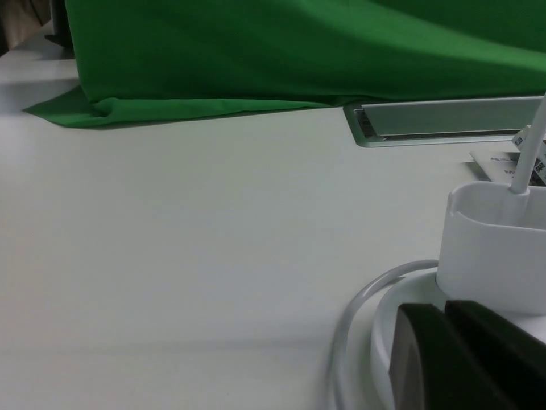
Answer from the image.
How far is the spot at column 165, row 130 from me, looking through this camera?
61.1 cm.

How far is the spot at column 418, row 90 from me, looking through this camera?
63.0 cm.

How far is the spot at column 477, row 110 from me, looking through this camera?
59.2 cm.

